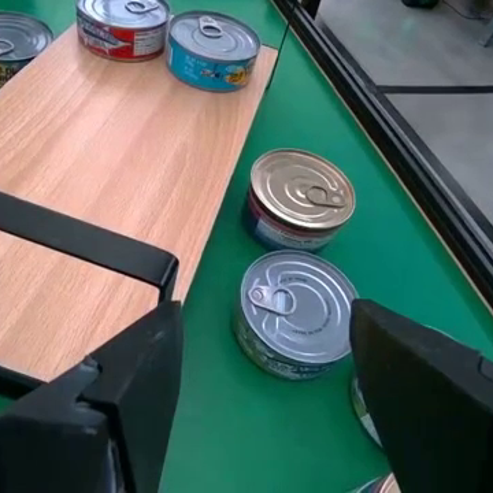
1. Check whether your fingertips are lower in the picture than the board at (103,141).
Yep.
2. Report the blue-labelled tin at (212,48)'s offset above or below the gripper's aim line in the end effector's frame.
8.2 centimetres up.
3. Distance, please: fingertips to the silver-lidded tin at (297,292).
~20.5 centimetres.
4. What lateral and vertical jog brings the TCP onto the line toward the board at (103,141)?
9.8 centimetres left, 1.2 centimetres up.
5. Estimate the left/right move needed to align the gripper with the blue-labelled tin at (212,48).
1.7 centimetres left.
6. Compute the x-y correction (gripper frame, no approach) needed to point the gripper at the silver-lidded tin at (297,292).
4.3 centimetres right, 8.1 centimetres down.
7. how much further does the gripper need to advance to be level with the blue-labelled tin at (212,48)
~33.3 centimetres.
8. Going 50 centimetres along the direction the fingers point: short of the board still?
Nope.
